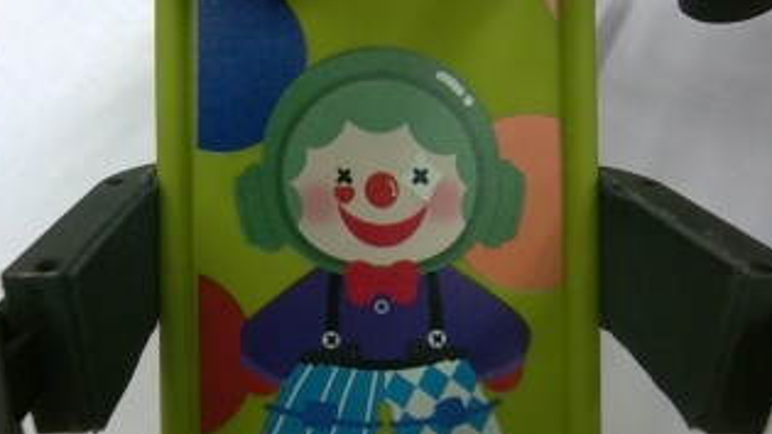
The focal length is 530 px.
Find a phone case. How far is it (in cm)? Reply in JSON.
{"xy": [376, 72], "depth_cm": 7.9}
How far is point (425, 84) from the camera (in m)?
0.08
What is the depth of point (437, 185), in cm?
8.0
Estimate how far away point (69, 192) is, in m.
0.21
